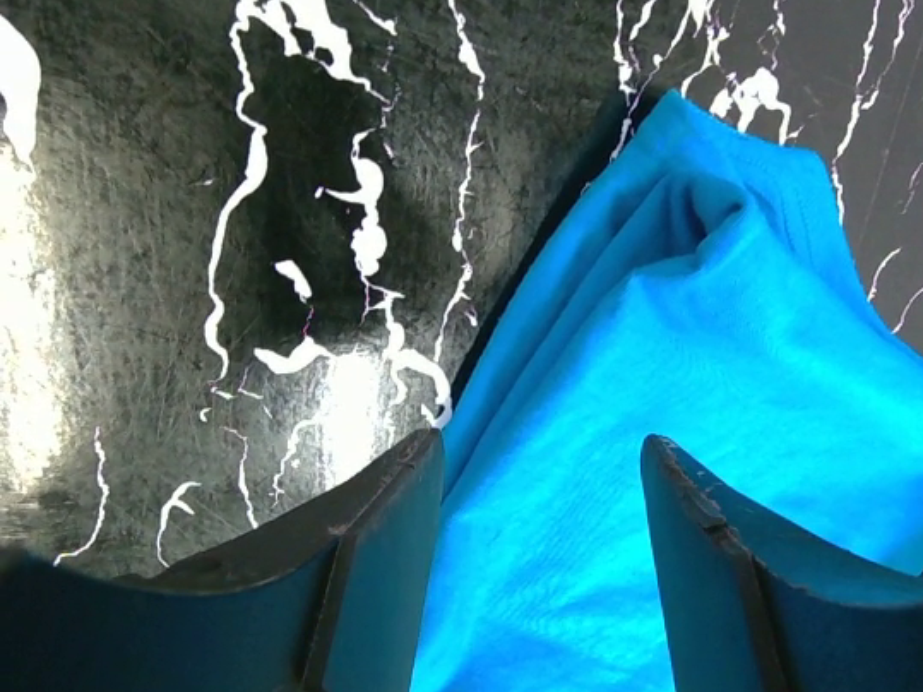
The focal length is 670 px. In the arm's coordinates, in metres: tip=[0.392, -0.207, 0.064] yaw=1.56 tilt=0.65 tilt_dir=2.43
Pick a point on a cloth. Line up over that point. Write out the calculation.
Cloth: pixel (694, 312)
Where the gripper would land: (472, 377)
Gap right in the picture ≈ 0.055 m
Gap up in the picture ≈ 0.020 m
Picture right, in the arm's axes = (cos(yaw), sin(yaw)) = (cos(1.56), sin(1.56)) = (0.011, 1.000)
Picture up, in the arm's axes = (-sin(yaw), cos(yaw)) = (-1.000, 0.011)
Move = gap right × picture right + gap up × picture up = 0.055 × (0.011, 1.000) + 0.020 × (-1.000, 0.011) = (-0.019, 0.055) m
Target = tip + move = (0.392, -0.207) + (-0.019, 0.055) = (0.373, -0.152) m
Length of the move = √((-0.019)² + 0.055²) = 0.058 m
Lined up to begin with (within 0.02 m)? 0.058 ≥ 0.02, so no
